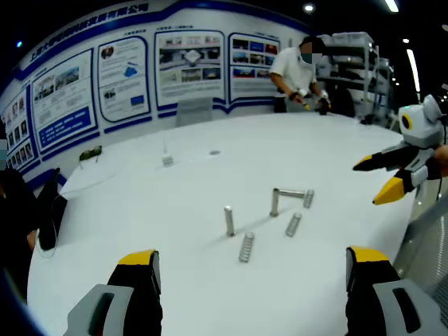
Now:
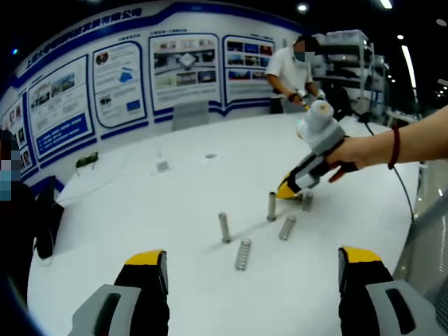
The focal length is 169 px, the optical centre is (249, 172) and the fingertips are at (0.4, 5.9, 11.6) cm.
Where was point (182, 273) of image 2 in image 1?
[185, 265]
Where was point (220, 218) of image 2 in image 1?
[226, 212]
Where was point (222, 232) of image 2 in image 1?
[227, 225]
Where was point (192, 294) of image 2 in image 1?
[195, 285]
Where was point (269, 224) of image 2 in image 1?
[271, 219]
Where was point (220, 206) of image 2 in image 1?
[224, 201]
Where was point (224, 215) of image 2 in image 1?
[229, 209]
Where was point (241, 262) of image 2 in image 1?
[245, 255]
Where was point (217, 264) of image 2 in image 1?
[220, 257]
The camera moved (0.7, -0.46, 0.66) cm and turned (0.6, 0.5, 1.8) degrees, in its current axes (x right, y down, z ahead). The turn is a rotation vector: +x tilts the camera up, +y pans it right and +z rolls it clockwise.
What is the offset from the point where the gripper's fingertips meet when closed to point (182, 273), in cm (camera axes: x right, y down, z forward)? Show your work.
In image 1: (185, 265)
Lens distortion: too large to triangulate
Depth by eye ~ 20.0 cm
Right of the camera ~ -9.7 cm
Down from the camera ~ 14.7 cm
From the fingertips = (right, down, depth) - fingertips = (-9.7, 14.7, 20.0) - (0.4, 5.9, 11.6) = (-10.1, 8.8, 8.4) cm
Between the fingers? no
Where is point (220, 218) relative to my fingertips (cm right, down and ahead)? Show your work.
In image 1: (226, 212)
Lens distortion: small
Corrected for the turn = (226, 212) rotated by (-0.6, -0.5, -1.8) degrees = (226, 215)
Shift in x = 226 - 220 = 6 px, too small to triangulate
Depth by eye ~ 23.3 cm
Right of the camera ~ -4.1 cm
Down from the camera ~ 6.6 cm
From the fingertips = (right, down, depth) - fingertips = (-4.1, 6.6, 23.3) - (0.4, 5.9, 11.6) = (-4.5, 0.7, 11.7) cm
Between the fingers? no
